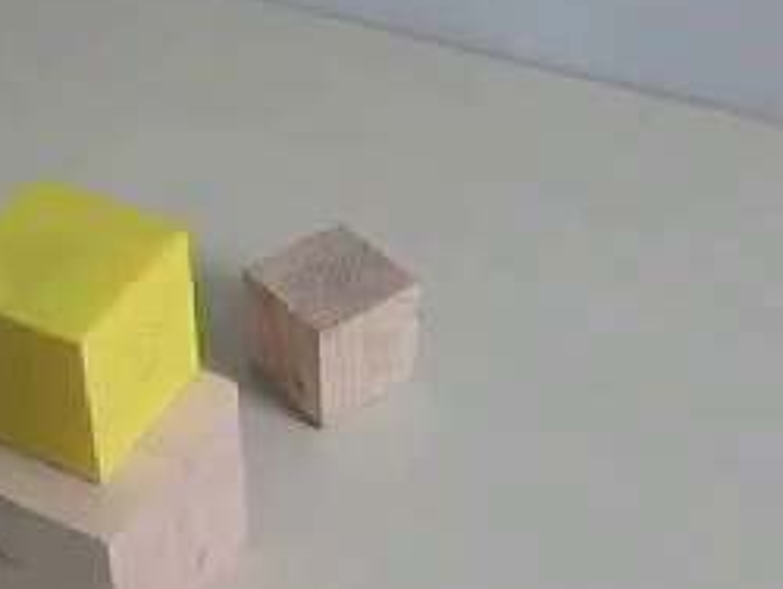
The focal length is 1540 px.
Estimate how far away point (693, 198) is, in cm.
69.4
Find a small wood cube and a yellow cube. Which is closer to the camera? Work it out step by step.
Small wood cube: pixel (333, 299), depth ≈ 58.2 cm
Yellow cube: pixel (61, 314), depth ≈ 44.4 cm
Depths: 44.4 < 58.2
Closer to the camera: yellow cube
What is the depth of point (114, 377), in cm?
45.9
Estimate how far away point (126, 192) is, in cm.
72.3
